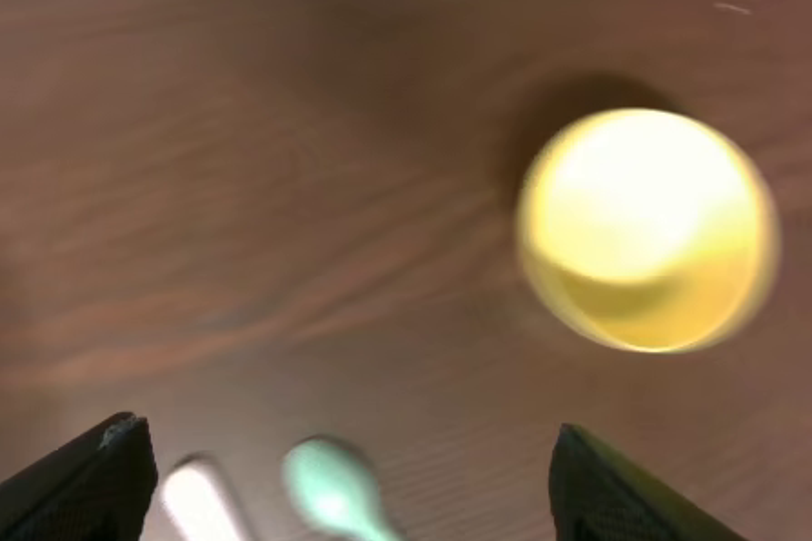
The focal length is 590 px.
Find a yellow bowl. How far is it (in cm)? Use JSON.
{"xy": [649, 242], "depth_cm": 32.7}
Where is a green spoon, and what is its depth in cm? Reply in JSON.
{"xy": [331, 481], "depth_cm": 30.4}
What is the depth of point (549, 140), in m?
0.336
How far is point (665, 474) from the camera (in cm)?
31.8
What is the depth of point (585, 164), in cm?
32.5
